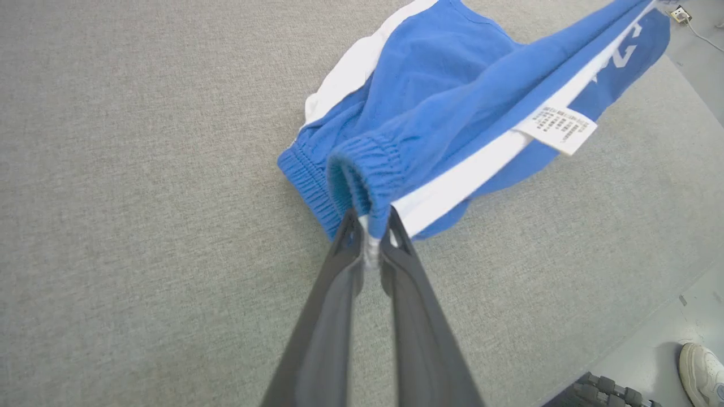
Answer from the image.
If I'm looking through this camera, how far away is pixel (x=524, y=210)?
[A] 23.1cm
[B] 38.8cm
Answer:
A
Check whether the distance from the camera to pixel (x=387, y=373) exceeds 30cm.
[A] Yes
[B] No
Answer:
B
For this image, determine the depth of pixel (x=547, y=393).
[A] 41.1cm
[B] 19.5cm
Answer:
B
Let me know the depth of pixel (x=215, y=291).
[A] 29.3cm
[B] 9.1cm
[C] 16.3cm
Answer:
C
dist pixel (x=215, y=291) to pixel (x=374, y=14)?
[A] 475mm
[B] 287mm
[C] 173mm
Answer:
B
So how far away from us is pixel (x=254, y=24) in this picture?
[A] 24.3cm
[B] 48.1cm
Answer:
A
